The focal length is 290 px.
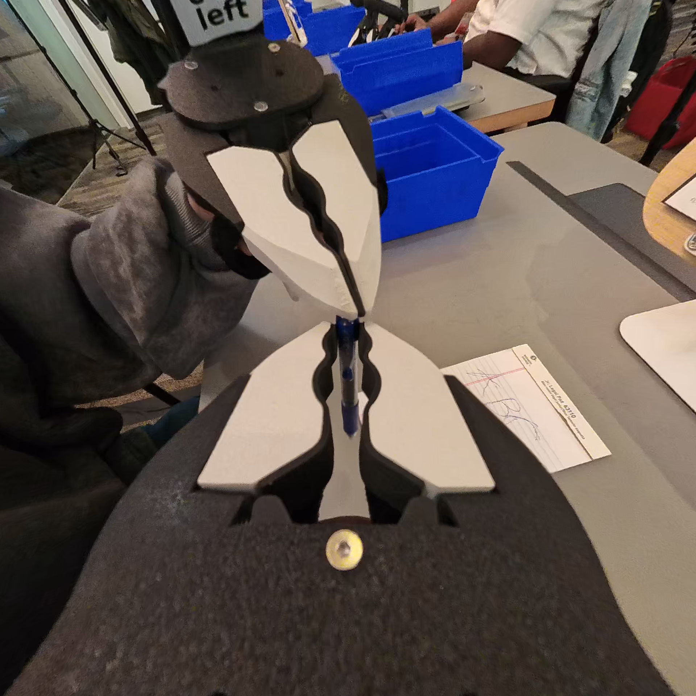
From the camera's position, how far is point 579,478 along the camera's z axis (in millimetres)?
252

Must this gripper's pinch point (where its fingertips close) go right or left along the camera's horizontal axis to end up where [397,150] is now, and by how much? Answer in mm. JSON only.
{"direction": "right", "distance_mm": 94}

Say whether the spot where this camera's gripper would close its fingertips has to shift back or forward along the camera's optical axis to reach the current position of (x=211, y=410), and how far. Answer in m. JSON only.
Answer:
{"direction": "back", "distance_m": 0.063}

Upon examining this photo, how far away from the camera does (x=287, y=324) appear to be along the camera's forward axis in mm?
407

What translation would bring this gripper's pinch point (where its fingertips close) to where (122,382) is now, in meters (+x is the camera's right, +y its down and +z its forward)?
(-0.278, 0.053, 0.217)

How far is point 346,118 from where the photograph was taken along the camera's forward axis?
13.6 cm

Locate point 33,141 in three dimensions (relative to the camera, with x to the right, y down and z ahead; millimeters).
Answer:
(-3451, -2265, 3204)

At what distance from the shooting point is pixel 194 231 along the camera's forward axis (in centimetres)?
23.5

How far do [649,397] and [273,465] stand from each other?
1.240 feet

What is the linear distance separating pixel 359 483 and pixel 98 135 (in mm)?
4561

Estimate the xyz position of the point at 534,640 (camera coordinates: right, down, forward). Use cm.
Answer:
(2.6, 4.0, 4.0)

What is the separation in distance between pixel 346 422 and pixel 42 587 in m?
0.34

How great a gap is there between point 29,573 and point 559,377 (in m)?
0.53

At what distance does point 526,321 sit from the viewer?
0.35 m

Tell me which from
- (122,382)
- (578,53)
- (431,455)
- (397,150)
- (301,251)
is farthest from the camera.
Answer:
(578,53)

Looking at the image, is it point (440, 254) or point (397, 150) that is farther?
point (397, 150)

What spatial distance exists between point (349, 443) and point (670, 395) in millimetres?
313

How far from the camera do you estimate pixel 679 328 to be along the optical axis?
0.32 metres

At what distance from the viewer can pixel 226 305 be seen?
0.990 ft

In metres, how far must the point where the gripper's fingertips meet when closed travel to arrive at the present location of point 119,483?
0.41

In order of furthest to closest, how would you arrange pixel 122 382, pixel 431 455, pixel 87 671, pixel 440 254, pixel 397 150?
1. pixel 397 150
2. pixel 440 254
3. pixel 122 382
4. pixel 431 455
5. pixel 87 671

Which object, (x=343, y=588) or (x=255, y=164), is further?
(x=255, y=164)

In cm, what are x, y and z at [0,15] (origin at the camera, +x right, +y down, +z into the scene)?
(-315.7, -302.5, 265.6)

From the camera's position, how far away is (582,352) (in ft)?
1.05

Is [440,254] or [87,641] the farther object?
[440,254]

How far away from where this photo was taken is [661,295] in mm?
346

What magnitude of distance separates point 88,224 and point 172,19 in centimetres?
26.7
